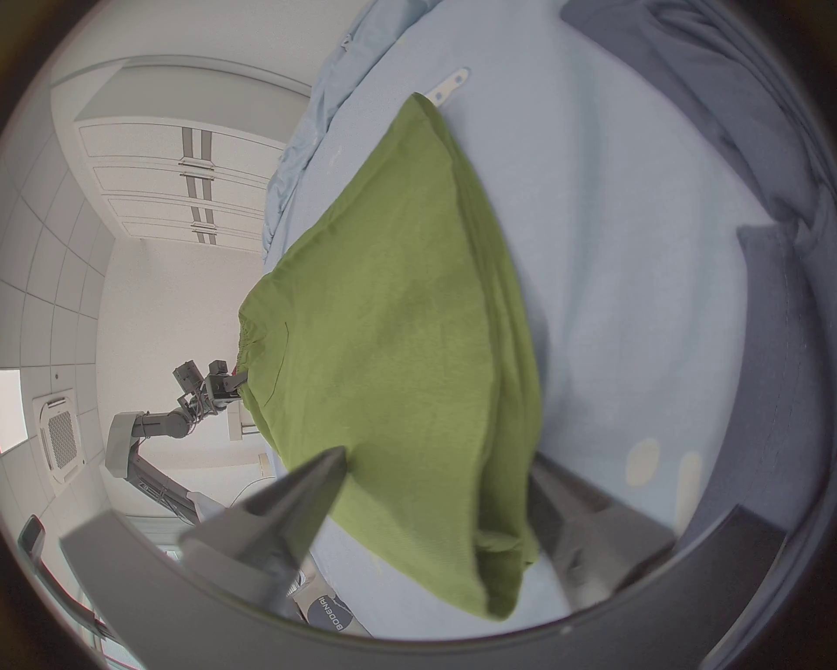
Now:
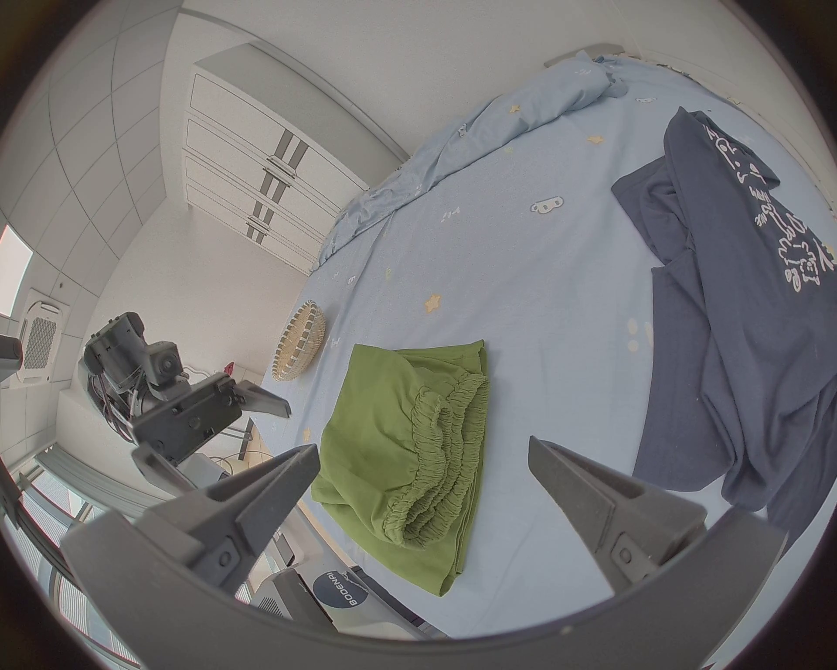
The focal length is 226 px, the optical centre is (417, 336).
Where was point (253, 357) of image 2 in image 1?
hidden
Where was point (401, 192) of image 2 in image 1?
[302, 146]
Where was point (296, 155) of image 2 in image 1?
[204, 146]
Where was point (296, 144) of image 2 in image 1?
[199, 136]
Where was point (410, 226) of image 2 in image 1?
[309, 189]
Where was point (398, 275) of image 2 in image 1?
hidden
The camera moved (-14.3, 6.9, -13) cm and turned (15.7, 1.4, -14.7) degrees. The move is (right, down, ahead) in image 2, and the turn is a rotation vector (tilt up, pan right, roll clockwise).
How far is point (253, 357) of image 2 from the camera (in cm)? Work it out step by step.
Match in image 1: hidden, so can't triangulate
Estimated depth ≈ 288.2 cm
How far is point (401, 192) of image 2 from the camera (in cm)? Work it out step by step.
Match in image 1: (302, 146)
Lens distortion: too large to triangulate
Estimated depth ≈ 71.0 cm
